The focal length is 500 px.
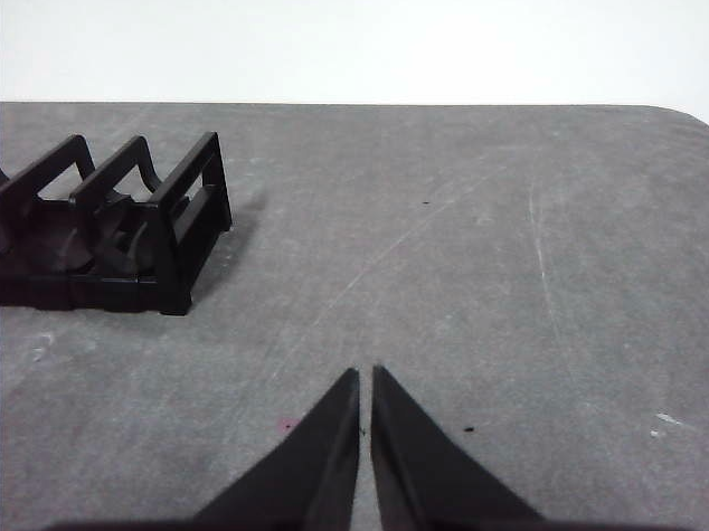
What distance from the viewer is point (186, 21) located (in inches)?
25.00

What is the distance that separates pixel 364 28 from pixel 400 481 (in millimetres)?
642

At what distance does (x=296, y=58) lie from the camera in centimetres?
65.5

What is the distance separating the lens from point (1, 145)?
0.558m

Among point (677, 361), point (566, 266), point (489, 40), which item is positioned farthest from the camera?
point (489, 40)

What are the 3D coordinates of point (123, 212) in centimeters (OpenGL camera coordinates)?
(-15.7, 3.6, -34.8)

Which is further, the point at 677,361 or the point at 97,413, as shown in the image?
the point at 677,361

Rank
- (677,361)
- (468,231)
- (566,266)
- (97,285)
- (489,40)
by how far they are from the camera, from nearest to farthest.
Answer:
1. (677,361)
2. (97,285)
3. (566,266)
4. (468,231)
5. (489,40)

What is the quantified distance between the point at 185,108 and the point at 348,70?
0.721ft

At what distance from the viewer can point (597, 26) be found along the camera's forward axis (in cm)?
61.7

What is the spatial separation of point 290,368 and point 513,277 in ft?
0.562

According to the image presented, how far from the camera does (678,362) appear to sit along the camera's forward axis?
286mm

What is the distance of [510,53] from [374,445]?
2.106 ft

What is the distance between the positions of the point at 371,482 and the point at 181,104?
0.602m

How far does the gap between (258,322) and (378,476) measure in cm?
21.6

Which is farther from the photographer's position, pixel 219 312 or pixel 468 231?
pixel 468 231

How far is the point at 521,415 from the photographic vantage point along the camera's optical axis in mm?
256

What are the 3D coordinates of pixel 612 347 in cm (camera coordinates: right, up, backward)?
(15.2, -4.8, -29.7)

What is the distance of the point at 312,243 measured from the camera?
39.3cm

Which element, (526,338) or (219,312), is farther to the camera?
(219,312)

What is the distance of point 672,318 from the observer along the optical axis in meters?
0.318

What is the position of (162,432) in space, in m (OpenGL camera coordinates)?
(-0.094, -0.081, -0.249)

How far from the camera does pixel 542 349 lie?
0.296 m
